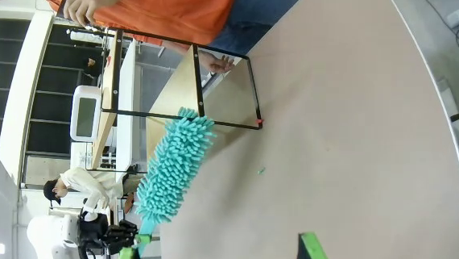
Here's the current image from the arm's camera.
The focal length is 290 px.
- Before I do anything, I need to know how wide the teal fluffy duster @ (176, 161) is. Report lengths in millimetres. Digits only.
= 100
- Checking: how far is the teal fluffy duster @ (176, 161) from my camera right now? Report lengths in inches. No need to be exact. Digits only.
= 24
